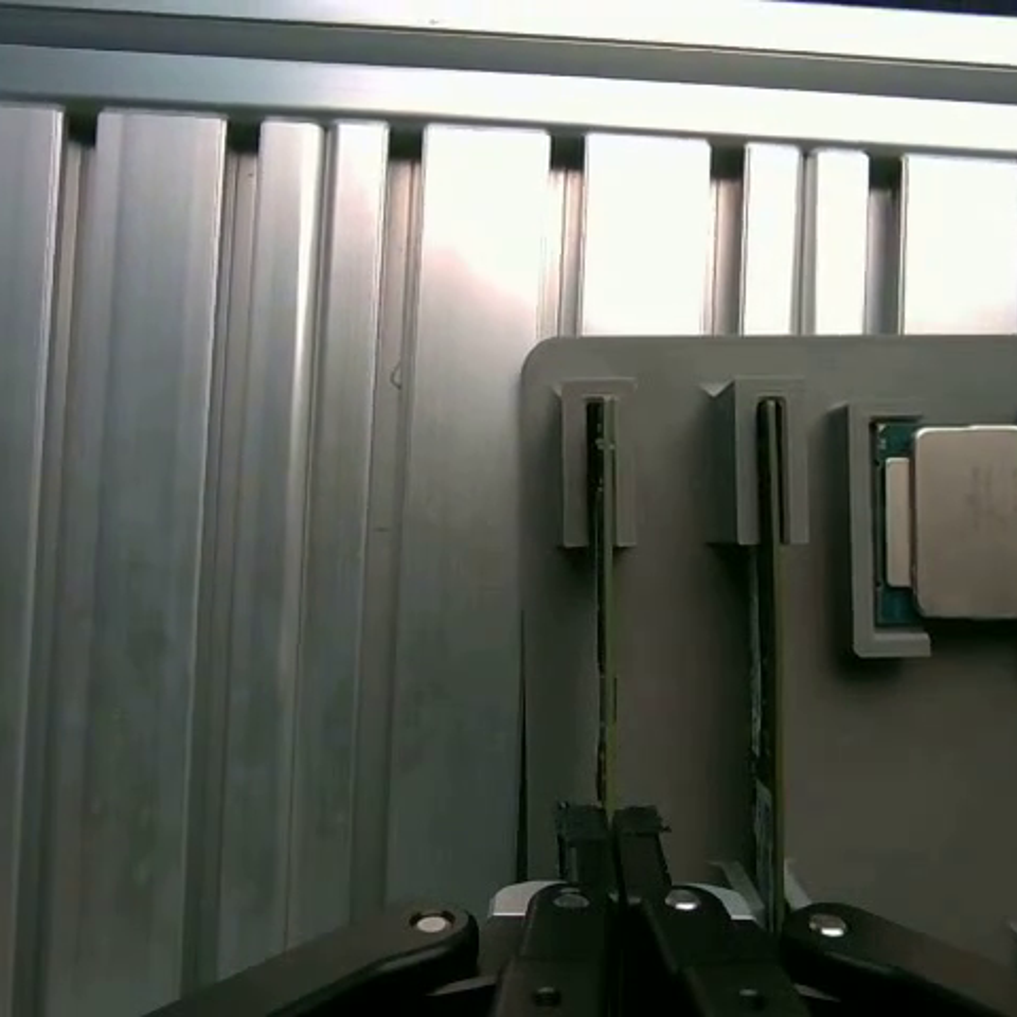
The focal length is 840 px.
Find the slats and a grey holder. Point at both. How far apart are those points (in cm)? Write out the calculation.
Slats: at (634, 236), depth ≈ 20.5 cm
Grey holder: at (950, 806), depth ≈ 19.4 cm
Offset across the image ≈ 15.5 cm
Depth offset = 20.5 - 19.4 = 1.1 cm
Distance = sqrt(offset across the image^2 + depth offset^2) = sqrt(15.5^2 + 1.1^2) = 15.5 cm
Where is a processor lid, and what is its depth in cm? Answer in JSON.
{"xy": [994, 522], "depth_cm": 18.1}
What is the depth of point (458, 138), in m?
0.205
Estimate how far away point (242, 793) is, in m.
0.198
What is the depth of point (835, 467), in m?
0.191
